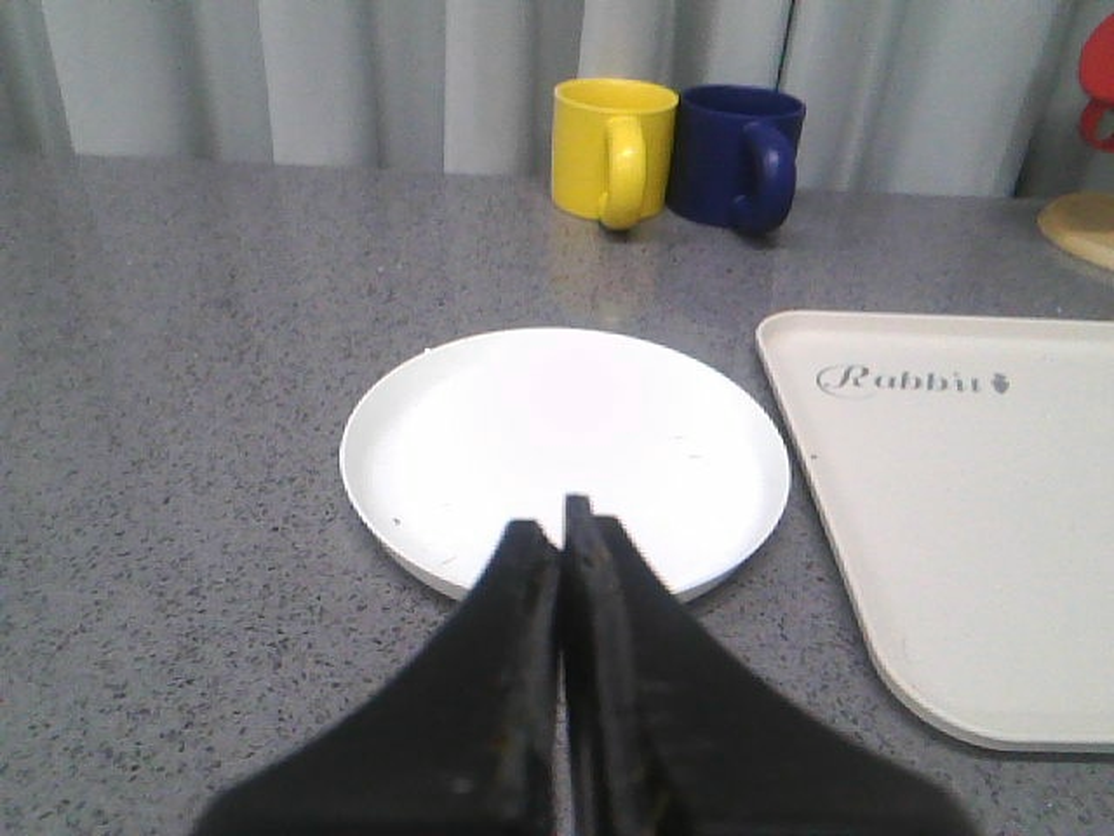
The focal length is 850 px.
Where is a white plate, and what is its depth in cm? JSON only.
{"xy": [474, 439], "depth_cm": 39.0}
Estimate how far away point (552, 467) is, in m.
0.376
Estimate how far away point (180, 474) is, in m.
0.362
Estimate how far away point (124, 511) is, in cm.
34.1
